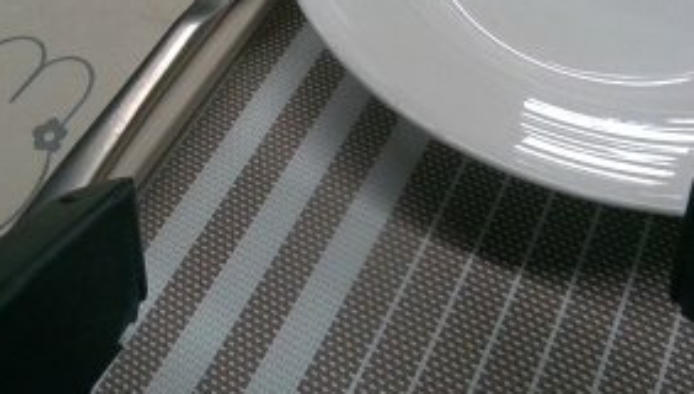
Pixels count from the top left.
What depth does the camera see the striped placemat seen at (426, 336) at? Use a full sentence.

The z-distance from the camera to the striped placemat seen at (426, 336) is 137 mm.

